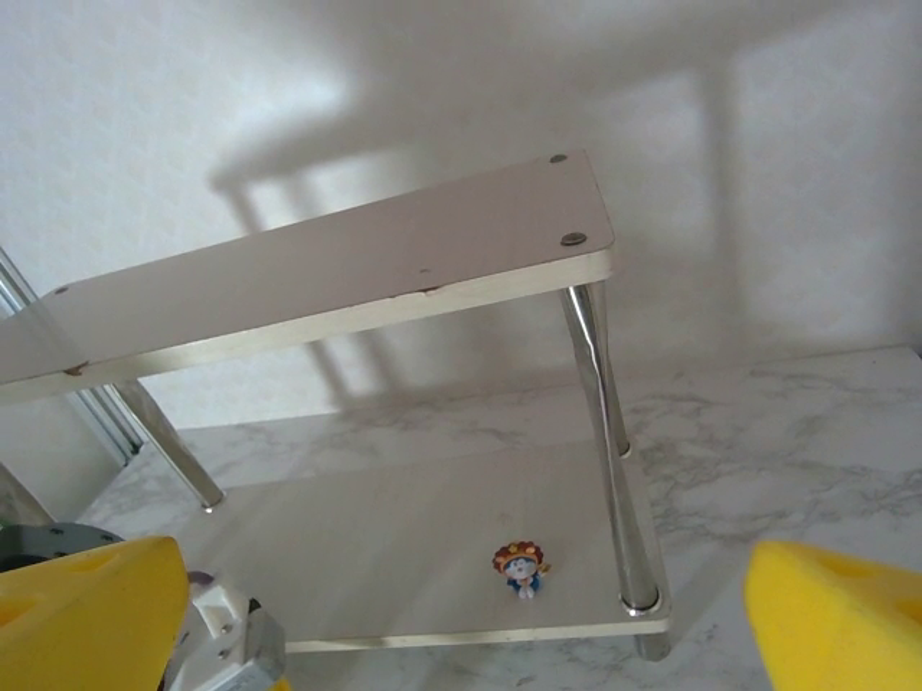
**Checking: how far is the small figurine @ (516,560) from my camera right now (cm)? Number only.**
42.7

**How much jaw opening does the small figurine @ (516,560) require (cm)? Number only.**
3.6

